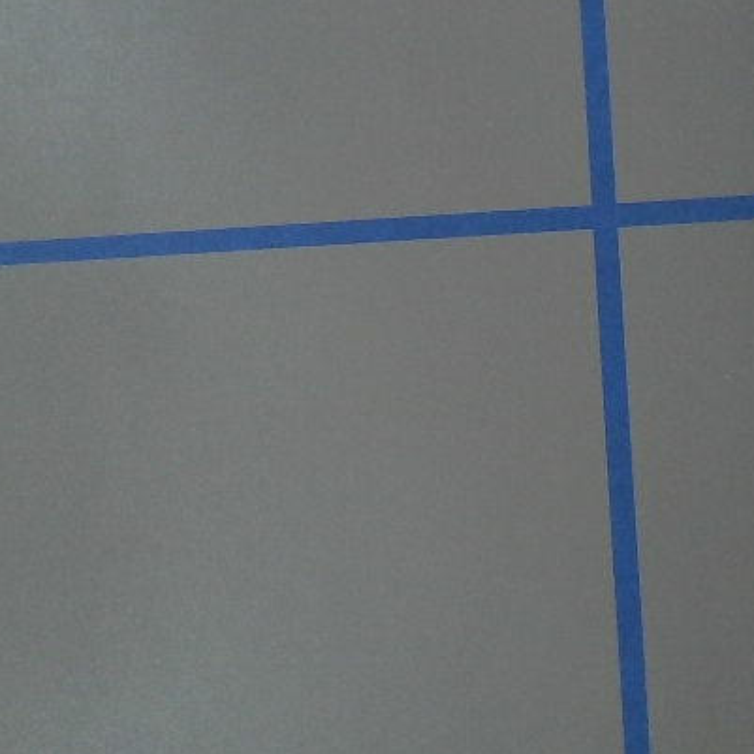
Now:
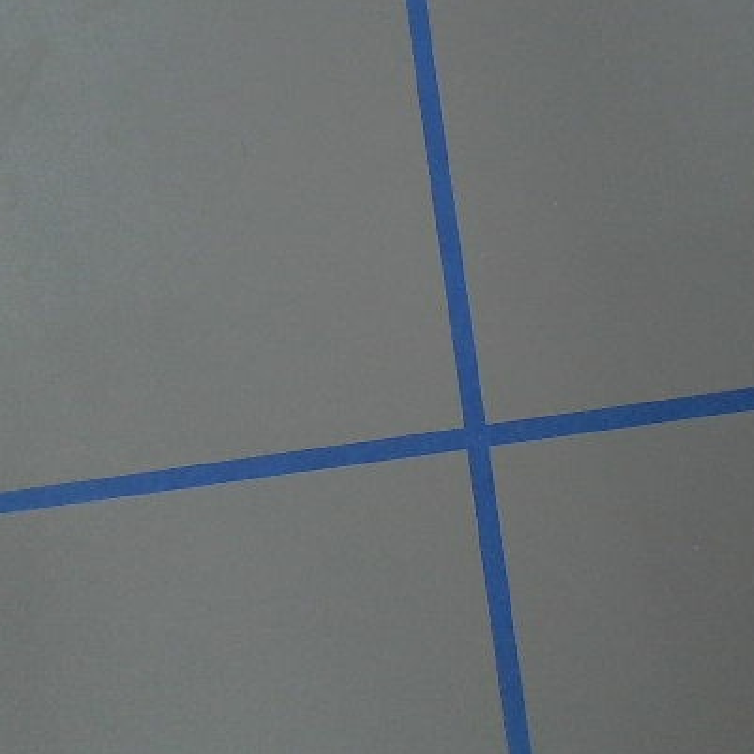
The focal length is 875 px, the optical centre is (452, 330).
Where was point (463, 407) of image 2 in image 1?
[592, 184]
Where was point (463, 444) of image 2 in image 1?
[589, 224]
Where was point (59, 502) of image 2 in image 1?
[145, 254]
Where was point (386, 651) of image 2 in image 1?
[488, 435]
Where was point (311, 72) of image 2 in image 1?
out of view
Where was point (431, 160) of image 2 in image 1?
out of view
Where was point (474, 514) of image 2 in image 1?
[596, 299]
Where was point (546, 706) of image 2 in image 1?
[656, 505]
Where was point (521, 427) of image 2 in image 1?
[656, 210]
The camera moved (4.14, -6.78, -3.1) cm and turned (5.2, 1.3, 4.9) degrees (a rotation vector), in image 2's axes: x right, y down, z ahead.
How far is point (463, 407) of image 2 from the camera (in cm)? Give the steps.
Match in image 1: (592, 184)
Lens distortion: small
Corrected for the turn = (592, 184) rotated by (-5.2, -1.3, -4.9) degrees = (561, 255)
Parallax in y = 255 - 407 = -152 px
Pixels from centre = 255 - 330 = -75 px
Depth = (focal length * move down - pixels from centre * move ahead) / parallax = (875 * (-6.78) - (-75) * (-3.1)) / (-152) = (-5932.5 - 232.5) / (-152) = -6165 / (-152) = 40.6 cm
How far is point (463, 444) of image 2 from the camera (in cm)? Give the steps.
Match in image 1: (589, 224)
Lens distortion: small
Corrected for the turn = (589, 224) rotated by (-5.2, -1.3, -4.9) degrees = (562, 294)
Parallax in y = 294 - 444 = -150 px
Pixels from centre = 294 - 330 = -36 px
Depth = (focal length * move down - pixels from centre * move ahead) / parallax = (875 * (-6.78) - (-36) * (-3.1)) / (-150) = (-5932.5 - 111.6) / (-150) = -6044.1 / (-150) = 40.3 cm
